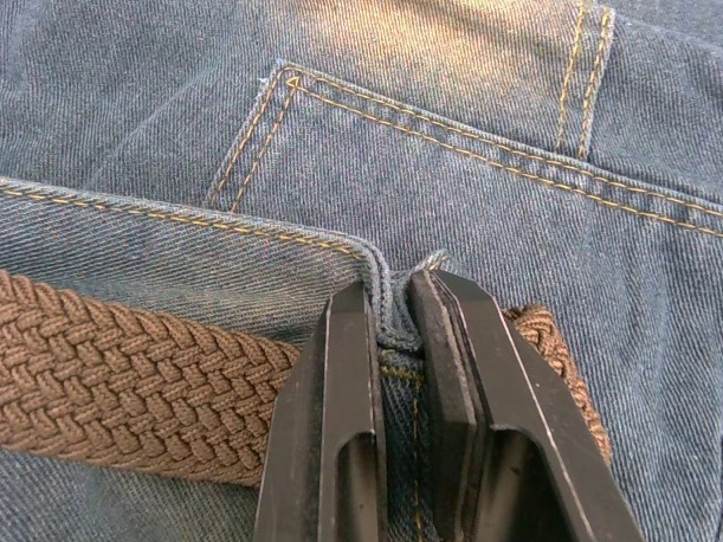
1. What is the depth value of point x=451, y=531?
6.7 cm
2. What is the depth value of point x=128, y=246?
10.0 cm
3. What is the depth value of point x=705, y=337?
10.2 cm
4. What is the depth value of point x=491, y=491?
6.1 cm
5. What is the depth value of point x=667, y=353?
10.1 cm
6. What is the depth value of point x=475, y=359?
6.6 cm
